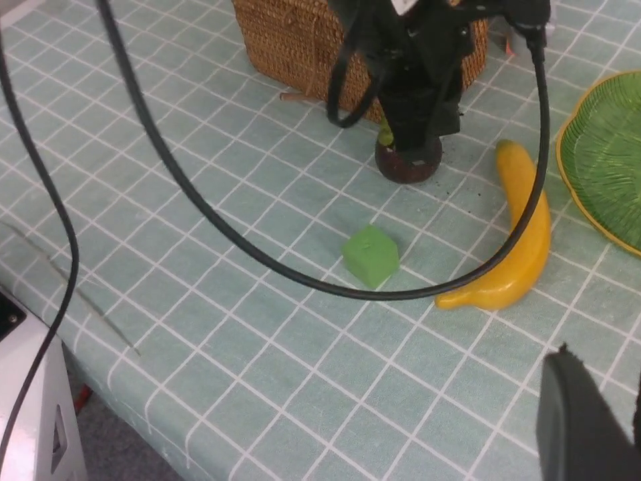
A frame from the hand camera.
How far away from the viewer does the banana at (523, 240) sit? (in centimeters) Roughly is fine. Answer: 49 centimeters
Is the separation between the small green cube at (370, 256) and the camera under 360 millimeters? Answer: No
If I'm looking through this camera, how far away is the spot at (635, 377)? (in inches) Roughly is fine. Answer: 17 inches
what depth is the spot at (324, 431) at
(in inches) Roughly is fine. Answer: 18 inches
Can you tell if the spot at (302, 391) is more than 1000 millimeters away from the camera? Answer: No
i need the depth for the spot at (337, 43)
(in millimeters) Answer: 580 millimeters
